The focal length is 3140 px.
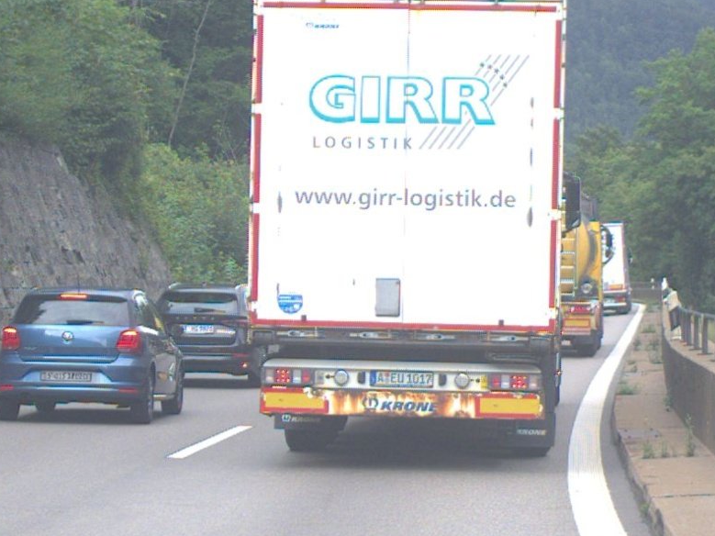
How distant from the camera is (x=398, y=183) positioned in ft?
82.0

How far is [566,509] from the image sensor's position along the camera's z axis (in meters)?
22.5

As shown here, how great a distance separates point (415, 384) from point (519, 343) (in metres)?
0.96

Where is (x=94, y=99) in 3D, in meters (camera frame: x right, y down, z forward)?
(-4.36, -2.76, 51.97)

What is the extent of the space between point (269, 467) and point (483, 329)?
2628 mm

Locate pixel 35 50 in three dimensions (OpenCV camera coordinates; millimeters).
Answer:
(-5109, -3436, 49879)

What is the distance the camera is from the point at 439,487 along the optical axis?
24.4 metres

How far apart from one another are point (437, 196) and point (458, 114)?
67 centimetres

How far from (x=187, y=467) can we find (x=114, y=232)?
2914 centimetres

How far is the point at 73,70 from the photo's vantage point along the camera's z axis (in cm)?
5139

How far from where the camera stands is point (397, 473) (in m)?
25.8

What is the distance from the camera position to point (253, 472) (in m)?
26.0

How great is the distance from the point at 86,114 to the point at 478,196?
2775cm

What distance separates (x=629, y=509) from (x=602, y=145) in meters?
3.53

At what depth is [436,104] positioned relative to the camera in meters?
24.9

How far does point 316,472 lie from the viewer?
25933 mm

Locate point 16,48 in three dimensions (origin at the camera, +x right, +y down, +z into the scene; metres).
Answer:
(-5.01, -3.20, 46.10)

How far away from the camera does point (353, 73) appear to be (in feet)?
81.9
